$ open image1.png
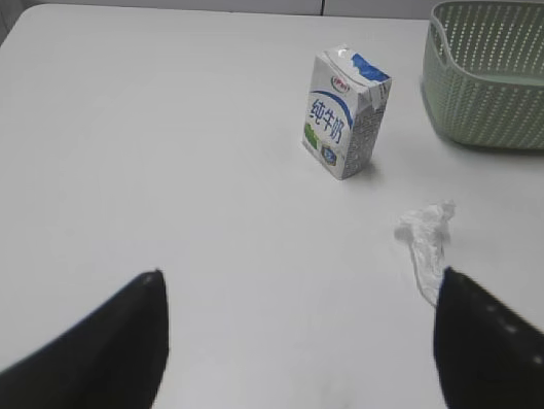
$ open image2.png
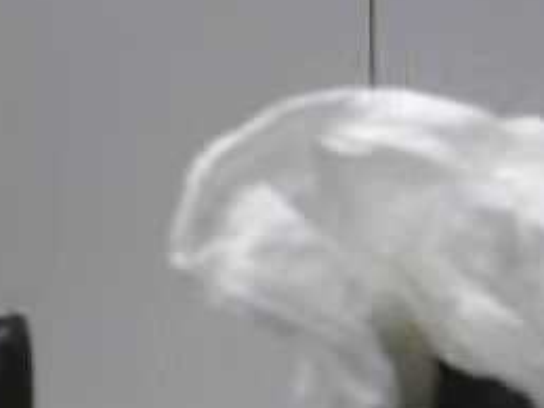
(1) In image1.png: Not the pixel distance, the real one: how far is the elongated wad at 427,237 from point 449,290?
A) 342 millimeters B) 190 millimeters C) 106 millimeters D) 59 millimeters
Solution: A) 342 millimeters
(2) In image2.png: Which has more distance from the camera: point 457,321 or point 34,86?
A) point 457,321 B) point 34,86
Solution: B) point 34,86
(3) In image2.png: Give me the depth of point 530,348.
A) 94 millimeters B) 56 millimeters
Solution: A) 94 millimeters
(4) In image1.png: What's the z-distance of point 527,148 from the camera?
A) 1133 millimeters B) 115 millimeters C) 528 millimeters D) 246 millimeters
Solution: C) 528 millimeters
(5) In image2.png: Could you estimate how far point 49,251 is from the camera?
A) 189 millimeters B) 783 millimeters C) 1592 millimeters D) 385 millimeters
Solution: D) 385 millimeters
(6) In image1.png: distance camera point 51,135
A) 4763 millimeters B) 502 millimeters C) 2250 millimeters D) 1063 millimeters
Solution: B) 502 millimeters
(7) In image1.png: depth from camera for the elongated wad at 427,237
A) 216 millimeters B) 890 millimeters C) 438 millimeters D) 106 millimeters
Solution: C) 438 millimeters
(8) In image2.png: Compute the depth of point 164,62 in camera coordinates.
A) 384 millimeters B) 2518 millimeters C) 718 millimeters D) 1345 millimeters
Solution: A) 384 millimeters
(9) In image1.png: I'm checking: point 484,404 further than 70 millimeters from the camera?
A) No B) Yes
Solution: B) Yes
